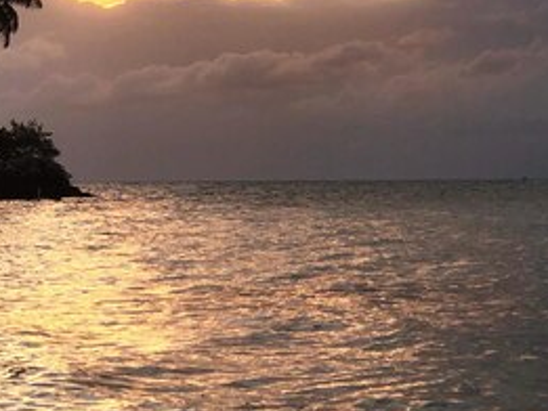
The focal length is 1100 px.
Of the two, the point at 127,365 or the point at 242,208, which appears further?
the point at 242,208

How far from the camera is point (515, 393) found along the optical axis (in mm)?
10660

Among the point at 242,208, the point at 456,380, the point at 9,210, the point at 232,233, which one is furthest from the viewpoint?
the point at 242,208

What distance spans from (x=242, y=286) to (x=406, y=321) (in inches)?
211

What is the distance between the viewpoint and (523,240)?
36.6 metres

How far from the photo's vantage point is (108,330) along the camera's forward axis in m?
14.5

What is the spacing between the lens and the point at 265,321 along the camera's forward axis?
15689 millimetres

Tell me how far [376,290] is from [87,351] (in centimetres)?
849

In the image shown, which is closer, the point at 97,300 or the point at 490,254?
the point at 97,300

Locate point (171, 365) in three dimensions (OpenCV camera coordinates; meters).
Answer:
(-1.11, 1.72, 11.85)

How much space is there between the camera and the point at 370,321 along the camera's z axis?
52.0 feet

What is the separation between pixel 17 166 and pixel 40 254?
40.1m

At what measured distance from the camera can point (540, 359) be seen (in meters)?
12.7

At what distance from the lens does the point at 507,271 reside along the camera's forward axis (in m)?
24.6

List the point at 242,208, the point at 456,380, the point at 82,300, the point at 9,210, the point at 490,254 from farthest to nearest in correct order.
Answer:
the point at 242,208, the point at 9,210, the point at 490,254, the point at 82,300, the point at 456,380

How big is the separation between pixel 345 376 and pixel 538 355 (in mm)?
2734

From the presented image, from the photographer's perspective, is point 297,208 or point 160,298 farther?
point 297,208

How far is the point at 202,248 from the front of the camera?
31273mm

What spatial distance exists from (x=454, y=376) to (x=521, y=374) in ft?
2.40

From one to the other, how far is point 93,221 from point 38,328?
31499 mm

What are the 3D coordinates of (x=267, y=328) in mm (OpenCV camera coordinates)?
(-94, 1660, 15049)

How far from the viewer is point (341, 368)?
471 inches

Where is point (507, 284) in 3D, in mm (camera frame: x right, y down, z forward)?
(4493, 1511, 21730)
